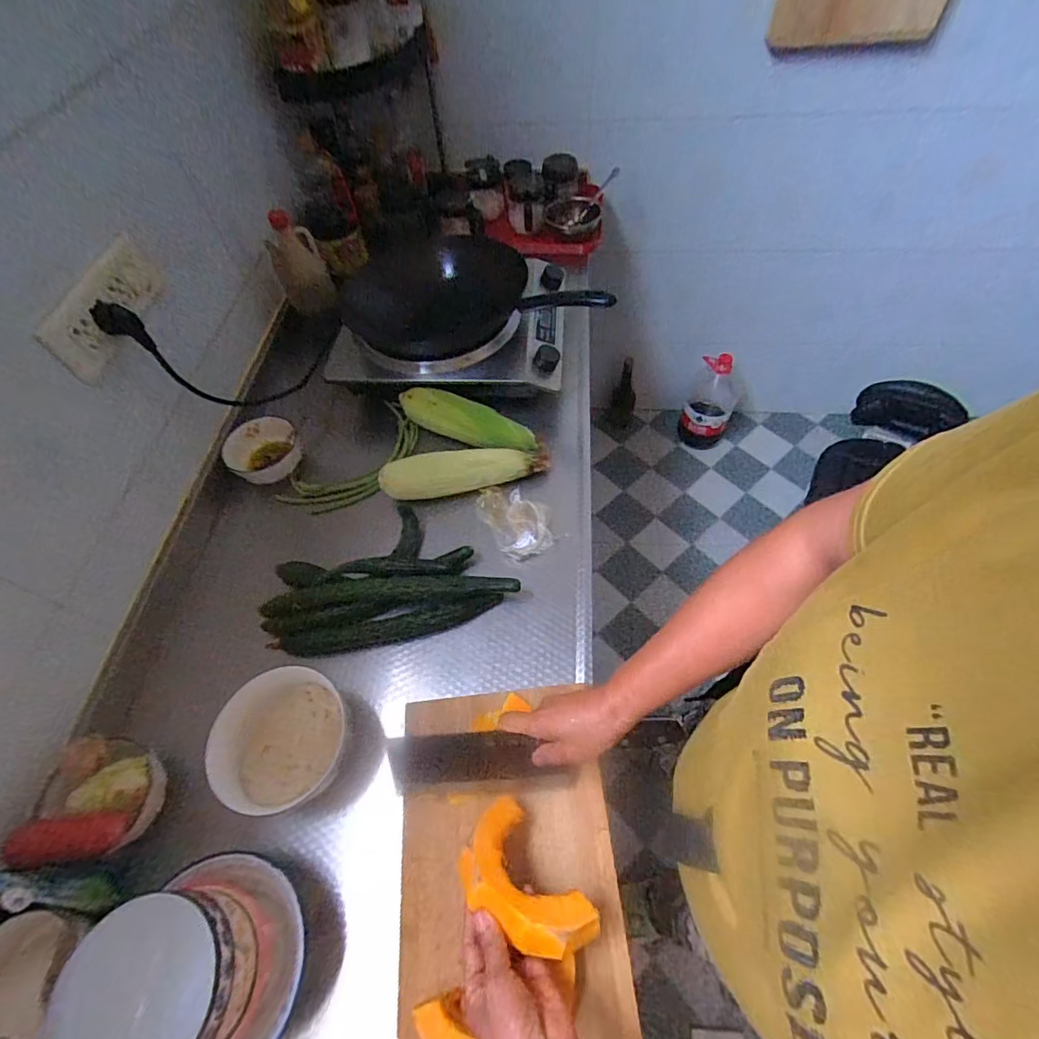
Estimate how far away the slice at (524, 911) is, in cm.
45.4
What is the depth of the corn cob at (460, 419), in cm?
79.0
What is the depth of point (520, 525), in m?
0.708
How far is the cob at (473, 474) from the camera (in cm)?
74.8
